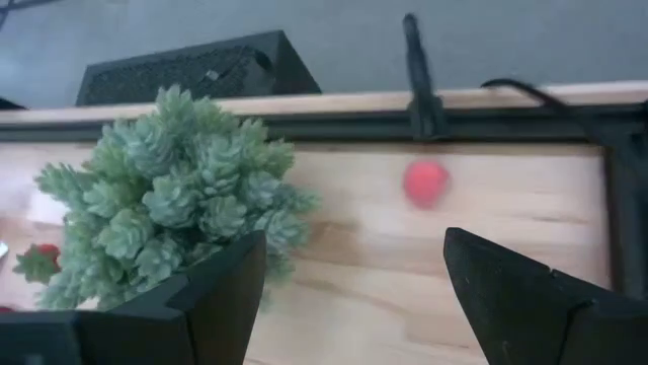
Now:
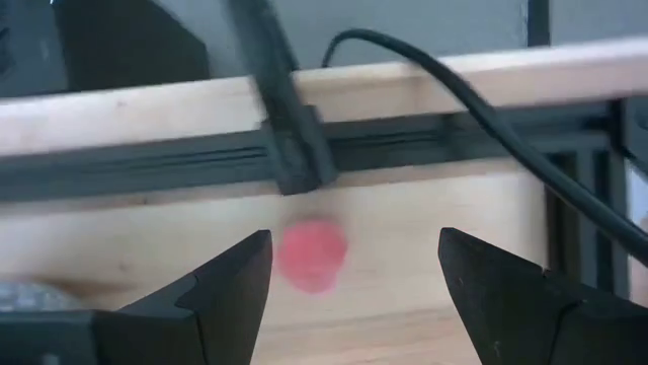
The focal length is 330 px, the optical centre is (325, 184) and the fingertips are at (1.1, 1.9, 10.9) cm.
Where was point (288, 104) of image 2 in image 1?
[428, 93]
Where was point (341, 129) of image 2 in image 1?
[457, 112]
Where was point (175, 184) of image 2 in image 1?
[353, 136]
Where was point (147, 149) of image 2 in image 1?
[342, 115]
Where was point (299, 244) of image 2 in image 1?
[418, 176]
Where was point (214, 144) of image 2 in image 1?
[382, 114]
